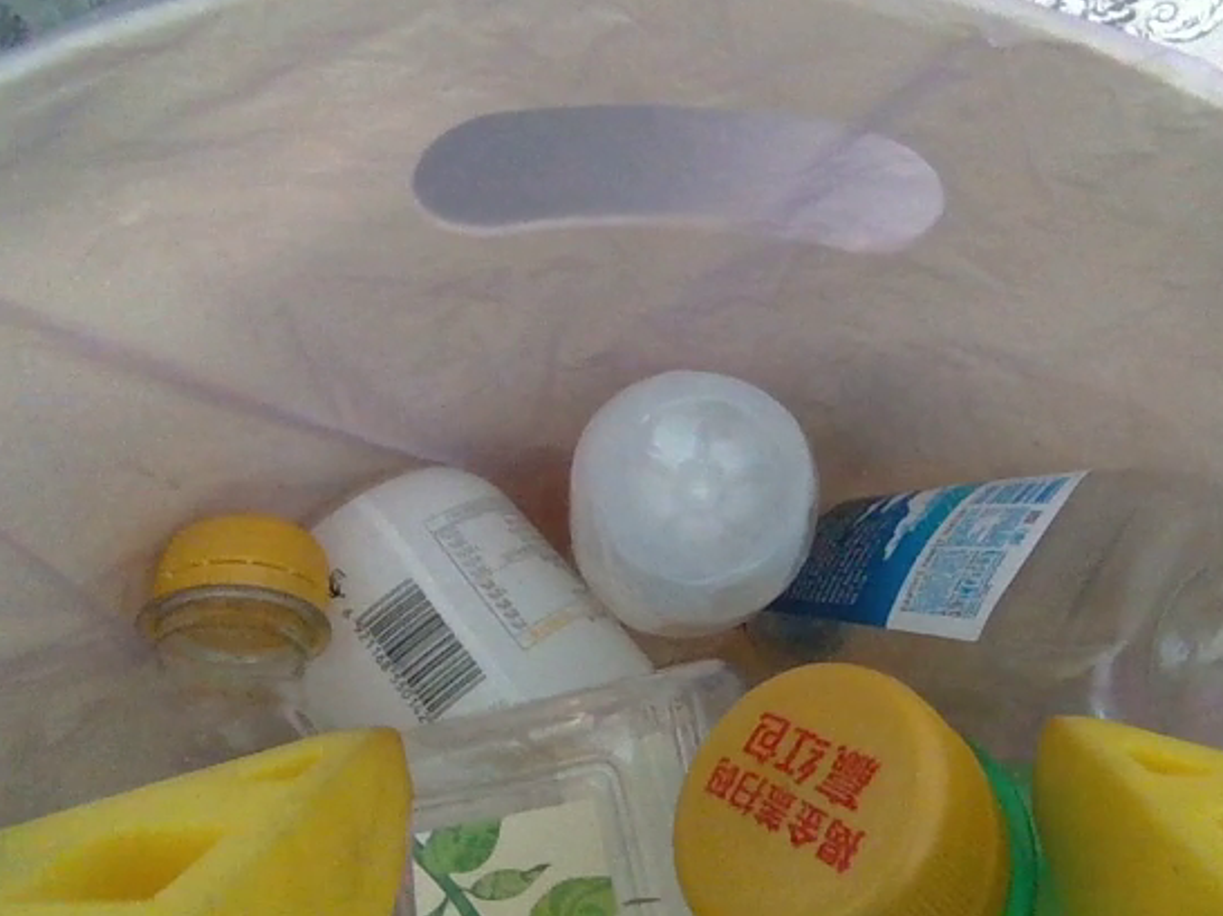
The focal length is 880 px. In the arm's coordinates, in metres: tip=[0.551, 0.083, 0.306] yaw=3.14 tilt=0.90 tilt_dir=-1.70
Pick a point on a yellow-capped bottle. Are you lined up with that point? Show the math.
Yellow-capped bottle: at (850, 843)
Going straight down, the gripper lands at: (715, 773)
Offset right in the picture: about 0.011 m
Offset up in the picture: about -0.007 m
Picture right, in the arm's axes = (cos(yaw), sin(yaw)) = (cos(3.14), sin(3.14)) = (-1.000, 0.002)
Picture up, in the arm's axes = (-sin(yaw), cos(yaw)) = (-0.002, -1.000)
Move = offset right * picture right + offset up * picture up = 0.011 * (-1.000, 0.002) + (-0.007) * (-0.002, -1.000) = (-0.011, 0.007) m
Target = tip + move = (0.551, 0.083) + (-0.011, 0.007) = (0.540, 0.090) m
Length of the move = sqrt((-0.011)^2 + 0.007^2) = 0.013 m
Lined up (within 0.02 m)? 0.013 < 0.02, so yes
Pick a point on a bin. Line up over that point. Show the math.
Bin: at (337, 218)
Going straight down, the gripper lands at: (715, 773)
Offset right in the picture: about -0.058 m
Offset up in the picture: about 0.086 m
Picture right, in the arm's axes = (cos(yaw), sin(yaw)) = (cos(3.14), sin(3.14)) = (-1.000, 0.002)
Picture up, in the arm's axes = (-sin(yaw), cos(yaw)) = (-0.002, -1.000)
Move = offset right * picture right + offset up * picture up = -0.058 * (-1.000, 0.002) + 0.086 * (-0.002, -1.000) = (0.058, -0.086) m
Target = tip + move = (0.551, 0.083) + (0.058, -0.086) = (0.609, -0.003) m
Length of the move = sqrt(0.058^2 + (-0.086)^2) = 0.104 m
Lined up before moving (within 0.02 m)? 0.104 >= 0.02, so no
